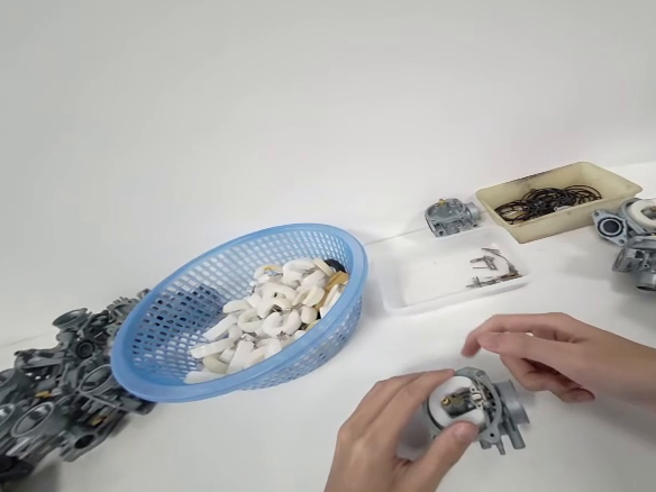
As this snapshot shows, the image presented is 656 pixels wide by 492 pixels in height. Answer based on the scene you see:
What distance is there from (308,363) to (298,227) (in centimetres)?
22.4

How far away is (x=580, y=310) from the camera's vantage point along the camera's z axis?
31.5 cm

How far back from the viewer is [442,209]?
459 mm

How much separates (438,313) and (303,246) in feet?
0.72

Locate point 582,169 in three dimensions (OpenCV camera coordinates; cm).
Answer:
(37.3, -14.8, 44.2)

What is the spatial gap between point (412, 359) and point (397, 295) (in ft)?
0.35

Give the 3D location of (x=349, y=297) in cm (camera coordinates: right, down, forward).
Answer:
(2.3, 6.5, 34.2)

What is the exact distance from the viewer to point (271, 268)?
1.767 ft

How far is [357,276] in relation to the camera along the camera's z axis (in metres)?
0.36

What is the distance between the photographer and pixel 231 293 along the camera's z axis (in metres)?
0.55

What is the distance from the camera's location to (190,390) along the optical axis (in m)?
0.33

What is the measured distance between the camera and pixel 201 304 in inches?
20.59

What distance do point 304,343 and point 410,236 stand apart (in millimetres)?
286

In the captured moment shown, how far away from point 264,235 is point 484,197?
0.32m

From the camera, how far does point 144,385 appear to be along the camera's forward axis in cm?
35.3

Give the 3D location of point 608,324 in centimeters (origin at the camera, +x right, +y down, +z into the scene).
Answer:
(26.7, 10.1, 29.4)

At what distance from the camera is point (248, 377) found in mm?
315
